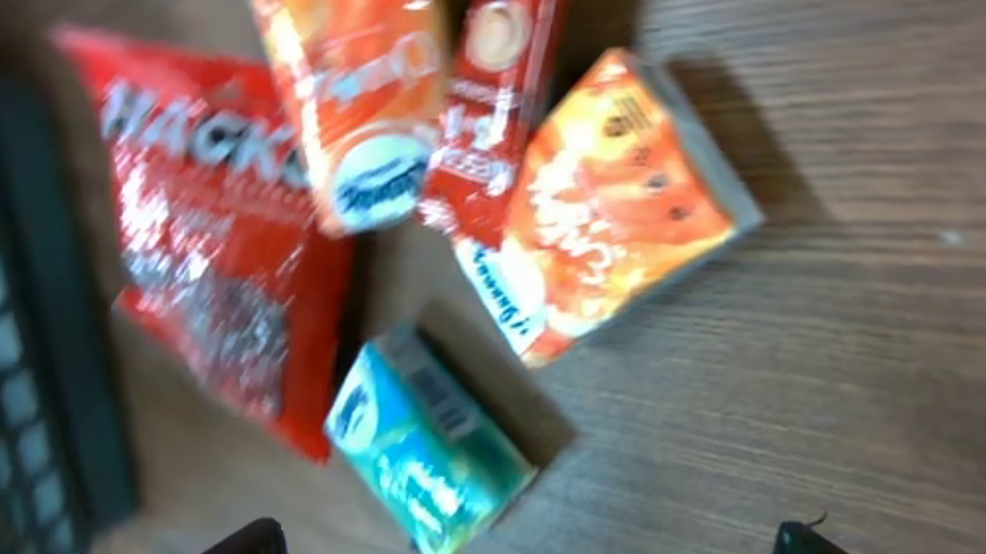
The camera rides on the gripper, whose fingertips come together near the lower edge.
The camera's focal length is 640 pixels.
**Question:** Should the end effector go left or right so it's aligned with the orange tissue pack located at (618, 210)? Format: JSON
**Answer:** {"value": "right"}

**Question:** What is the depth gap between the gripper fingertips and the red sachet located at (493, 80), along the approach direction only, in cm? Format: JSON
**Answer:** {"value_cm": 10.1}

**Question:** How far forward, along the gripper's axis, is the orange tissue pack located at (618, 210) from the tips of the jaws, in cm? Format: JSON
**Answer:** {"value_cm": 7.4}

